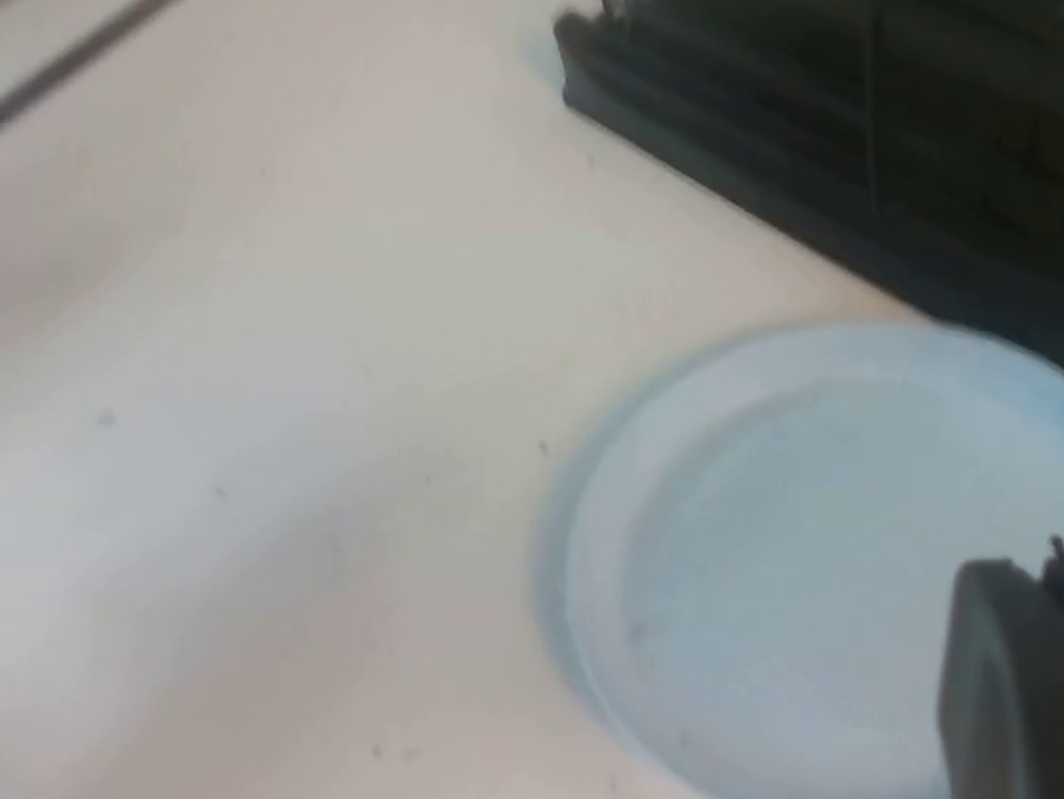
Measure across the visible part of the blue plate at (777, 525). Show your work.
Actual size ≈ 19.0 cm
Opposite edges: (655, 755), (1047, 365)
Apparent size = √((1047 - 655)² + (755 - 365)²) = 553 px
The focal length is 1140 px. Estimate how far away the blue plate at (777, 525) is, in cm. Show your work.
Depth = focal length × actual size / apparent size = 1140 × 19.0 / 553 = 39.2 cm
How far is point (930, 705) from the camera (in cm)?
34.8
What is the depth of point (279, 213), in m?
0.562
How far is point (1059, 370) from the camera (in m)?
0.401
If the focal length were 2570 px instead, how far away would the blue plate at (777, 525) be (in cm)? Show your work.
Depth = focal length × actual size / apparent size = 2570 × 19.0 / 553 = 88.3 cm
